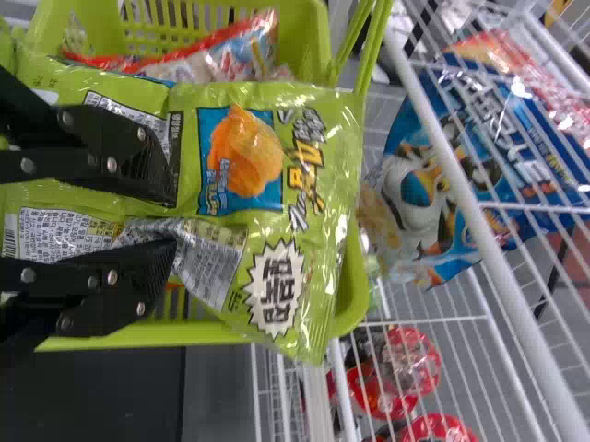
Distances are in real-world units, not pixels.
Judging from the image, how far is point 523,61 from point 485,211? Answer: Approximately 7.7 inches.
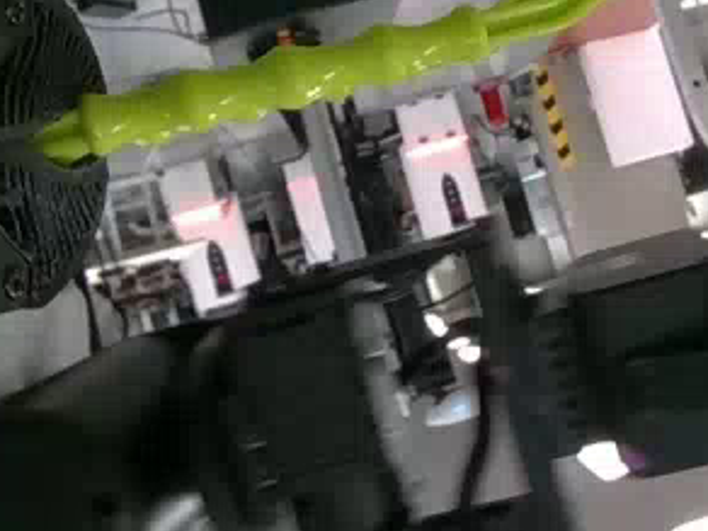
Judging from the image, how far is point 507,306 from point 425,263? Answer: Approximately 1.4 inches.
